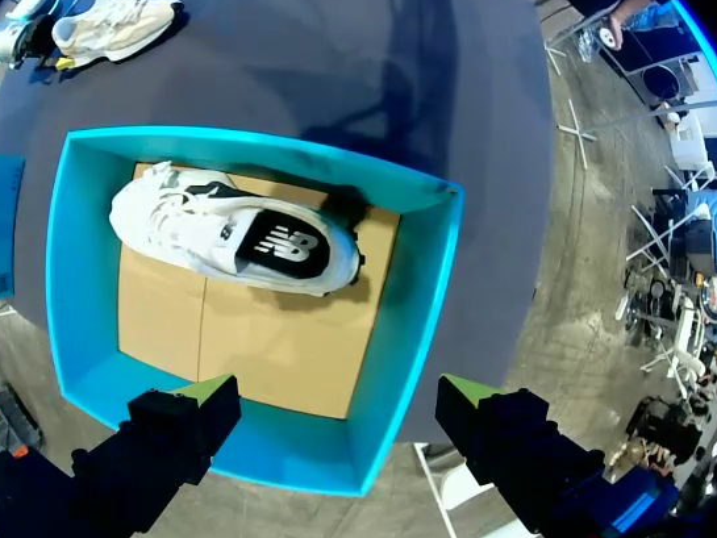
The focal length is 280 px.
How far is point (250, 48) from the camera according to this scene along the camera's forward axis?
0.270 meters

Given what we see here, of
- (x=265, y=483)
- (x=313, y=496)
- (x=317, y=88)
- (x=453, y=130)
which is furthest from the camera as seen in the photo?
(x=313, y=496)

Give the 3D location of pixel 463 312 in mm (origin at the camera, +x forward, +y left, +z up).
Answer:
(351, -141, -57)

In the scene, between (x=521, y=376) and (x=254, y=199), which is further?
(x=521, y=376)

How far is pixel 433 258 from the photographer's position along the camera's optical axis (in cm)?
20.8

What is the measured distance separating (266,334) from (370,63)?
37.5cm

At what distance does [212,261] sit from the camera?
0.196m

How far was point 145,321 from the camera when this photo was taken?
29.1cm

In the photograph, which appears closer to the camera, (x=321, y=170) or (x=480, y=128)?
(x=321, y=170)

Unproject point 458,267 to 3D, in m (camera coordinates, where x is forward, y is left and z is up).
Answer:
(0.342, -0.129, 0.002)

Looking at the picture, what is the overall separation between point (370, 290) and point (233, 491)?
5.931 feet

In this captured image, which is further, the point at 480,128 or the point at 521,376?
the point at 521,376

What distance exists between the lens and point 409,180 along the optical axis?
0.613 feet

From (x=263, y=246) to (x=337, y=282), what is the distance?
105 millimetres

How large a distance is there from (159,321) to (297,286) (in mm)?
234

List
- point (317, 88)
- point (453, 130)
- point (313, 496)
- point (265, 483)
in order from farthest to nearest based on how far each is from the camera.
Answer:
point (313, 496) > point (453, 130) > point (317, 88) > point (265, 483)

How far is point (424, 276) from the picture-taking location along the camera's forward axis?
0.721ft

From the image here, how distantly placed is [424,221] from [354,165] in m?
0.093

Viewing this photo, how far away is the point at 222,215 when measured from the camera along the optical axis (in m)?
0.204

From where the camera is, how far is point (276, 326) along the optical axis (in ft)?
1.041

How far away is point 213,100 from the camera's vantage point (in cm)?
27.5

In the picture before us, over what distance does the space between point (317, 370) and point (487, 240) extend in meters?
0.278

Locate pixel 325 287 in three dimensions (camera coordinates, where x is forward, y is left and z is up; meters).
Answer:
(0.204, 0.024, -0.014)
